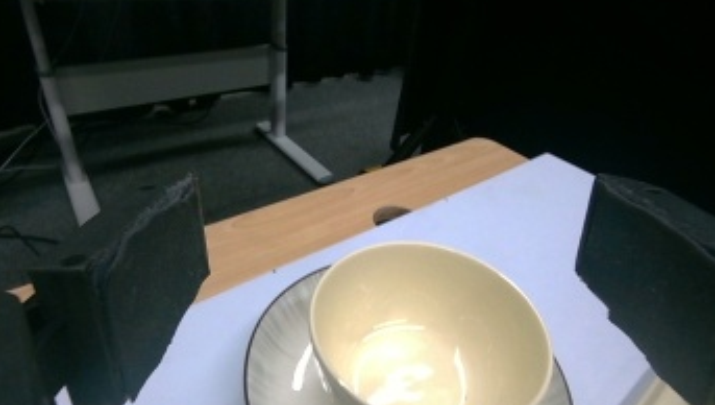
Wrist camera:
distance camera the bowl at pixel (432, 335)
[millimetres] Number only. 292
Is pixel (501, 218) at a shallower depth than pixel (103, 161)? Yes
Check whether pixel (492, 274) lies at a greater depth than pixel (472, 207). No
Which has more distance from the camera: pixel (707, 236) or pixel (363, 40)? pixel (363, 40)
How far does pixel (236, 174) lie from the point of view of this shot? [millimetres] Number only. 1732
how far apart the bowl at pixel (432, 335) and pixel (501, 218)
[millimetres] Number only. 189
